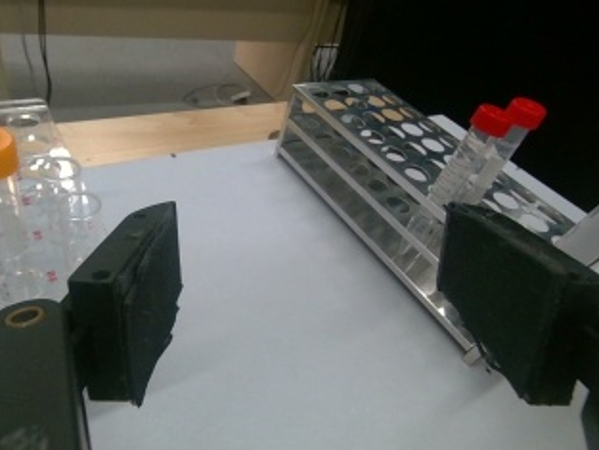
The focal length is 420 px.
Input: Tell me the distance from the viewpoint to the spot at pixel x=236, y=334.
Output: 9.7 inches.
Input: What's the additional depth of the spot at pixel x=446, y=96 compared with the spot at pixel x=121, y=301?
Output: 46.0 inches.
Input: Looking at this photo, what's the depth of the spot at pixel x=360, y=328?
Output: 10.9 inches.
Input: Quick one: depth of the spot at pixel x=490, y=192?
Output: 12.1 inches.
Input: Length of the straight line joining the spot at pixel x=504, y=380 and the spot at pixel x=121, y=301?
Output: 11.1 inches.
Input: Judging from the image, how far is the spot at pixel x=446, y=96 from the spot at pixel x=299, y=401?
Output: 46.7 inches.
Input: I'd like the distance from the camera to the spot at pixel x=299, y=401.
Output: 9.0 inches.
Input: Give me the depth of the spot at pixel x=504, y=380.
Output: 11.0 inches.
